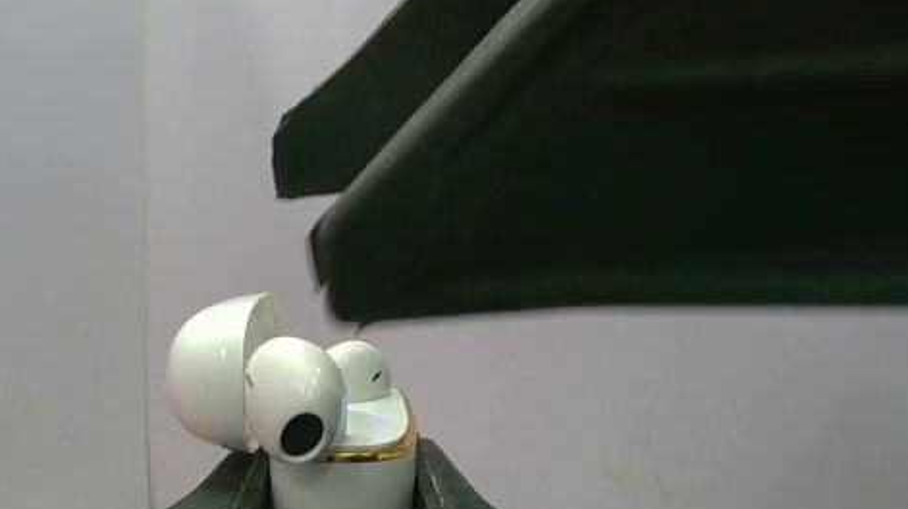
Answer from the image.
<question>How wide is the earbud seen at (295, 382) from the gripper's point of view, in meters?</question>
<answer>0.014 m.</answer>
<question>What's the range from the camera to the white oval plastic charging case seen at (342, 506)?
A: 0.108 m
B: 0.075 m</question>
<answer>A</answer>
